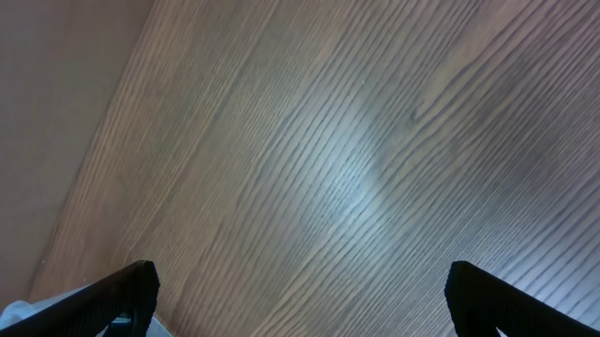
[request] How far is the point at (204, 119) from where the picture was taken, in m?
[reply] 0.405
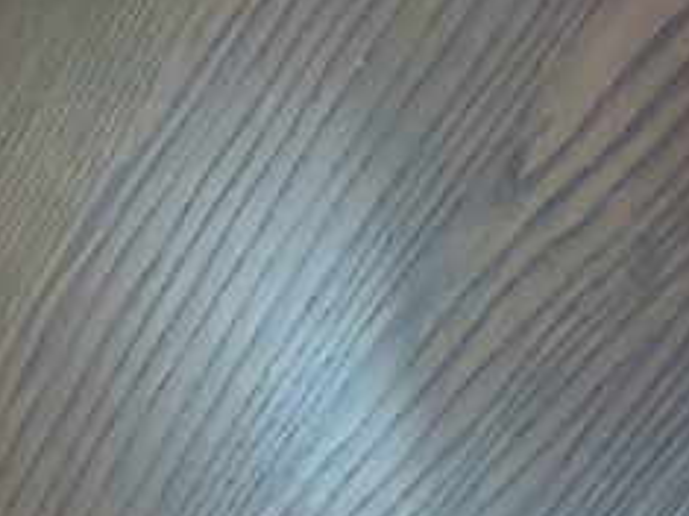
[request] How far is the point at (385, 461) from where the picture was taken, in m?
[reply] 0.349
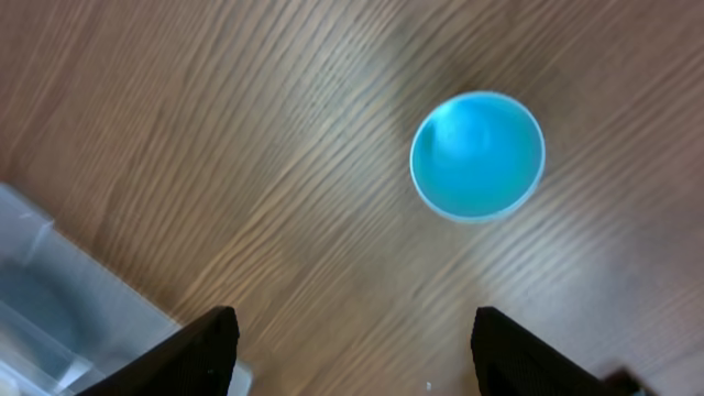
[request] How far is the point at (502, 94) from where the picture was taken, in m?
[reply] 0.270
